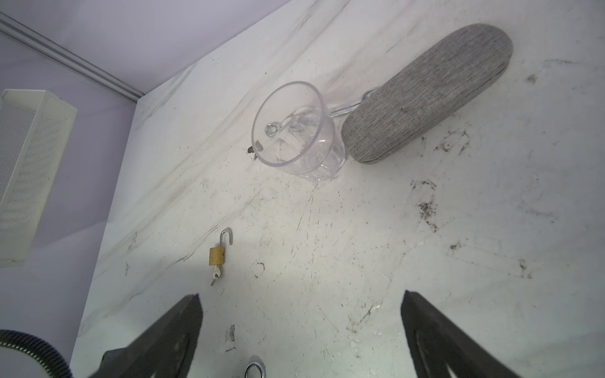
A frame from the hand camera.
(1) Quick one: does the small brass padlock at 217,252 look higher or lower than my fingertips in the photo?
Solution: higher
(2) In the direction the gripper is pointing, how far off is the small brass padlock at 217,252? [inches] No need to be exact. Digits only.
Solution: 7
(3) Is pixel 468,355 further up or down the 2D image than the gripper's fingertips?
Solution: down
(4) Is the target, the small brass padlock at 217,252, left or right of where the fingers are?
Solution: left
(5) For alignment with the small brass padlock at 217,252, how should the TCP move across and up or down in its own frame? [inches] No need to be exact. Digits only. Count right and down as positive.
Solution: [-5, 6]
